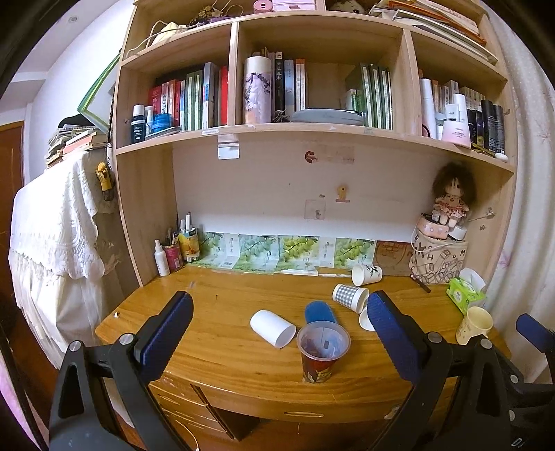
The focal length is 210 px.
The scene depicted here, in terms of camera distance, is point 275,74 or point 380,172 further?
point 380,172

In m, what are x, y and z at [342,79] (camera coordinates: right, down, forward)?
(0.215, -0.500, 0.546)

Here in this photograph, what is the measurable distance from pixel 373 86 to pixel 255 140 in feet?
1.369

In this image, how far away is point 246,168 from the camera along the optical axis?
2.343 feet

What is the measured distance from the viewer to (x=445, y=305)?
1.584 feet

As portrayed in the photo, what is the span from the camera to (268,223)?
0.771m

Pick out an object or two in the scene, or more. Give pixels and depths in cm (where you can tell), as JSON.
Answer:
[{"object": "blue cup", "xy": [319, 312], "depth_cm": 45.5}, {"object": "green tissue pack", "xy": [465, 293]}, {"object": "white cup", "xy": [272, 327], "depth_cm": 41.6}, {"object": "doll", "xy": [451, 198], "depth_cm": 53.9}, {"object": "checked cup", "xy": [350, 296], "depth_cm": 50.8}, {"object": "wooden desk", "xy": [221, 347], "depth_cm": 41.3}]

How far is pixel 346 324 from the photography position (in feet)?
1.572

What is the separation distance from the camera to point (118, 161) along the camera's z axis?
18.30 inches

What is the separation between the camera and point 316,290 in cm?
62.2

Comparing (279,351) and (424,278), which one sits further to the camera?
(424,278)

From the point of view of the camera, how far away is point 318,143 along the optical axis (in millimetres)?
647

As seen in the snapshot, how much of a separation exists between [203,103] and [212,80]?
0.076m

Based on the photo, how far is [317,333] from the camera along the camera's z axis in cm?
35.5

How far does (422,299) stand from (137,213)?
94.6cm

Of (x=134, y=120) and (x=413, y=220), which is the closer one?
(x=134, y=120)

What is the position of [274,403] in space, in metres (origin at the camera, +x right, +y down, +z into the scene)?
(-0.006, 0.320, 0.303)

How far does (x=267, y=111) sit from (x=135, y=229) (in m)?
0.529
